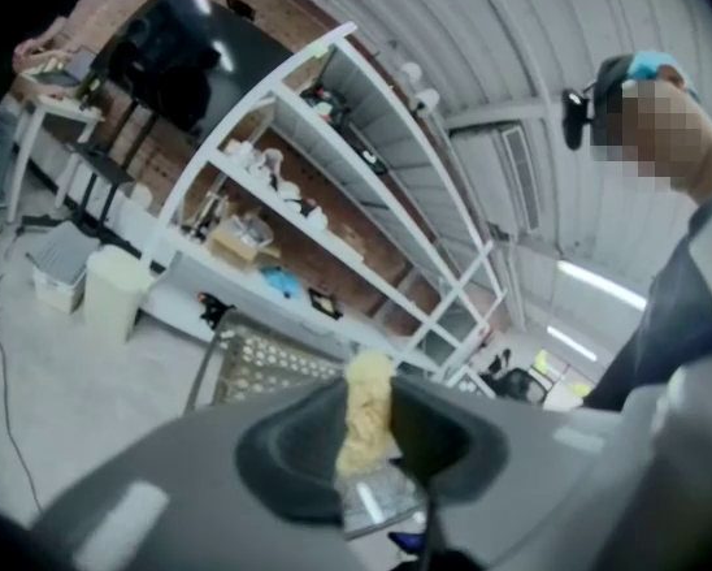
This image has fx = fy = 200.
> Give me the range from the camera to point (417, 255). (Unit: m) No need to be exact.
About 1.72 metres.
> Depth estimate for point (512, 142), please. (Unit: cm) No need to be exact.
About 107 centimetres.
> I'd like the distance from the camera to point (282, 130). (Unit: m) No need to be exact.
About 1.07 metres.
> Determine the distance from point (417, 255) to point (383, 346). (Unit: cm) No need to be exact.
About 87 centimetres.
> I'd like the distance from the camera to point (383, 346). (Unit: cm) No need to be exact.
About 158 centimetres.
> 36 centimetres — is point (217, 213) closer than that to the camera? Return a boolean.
False
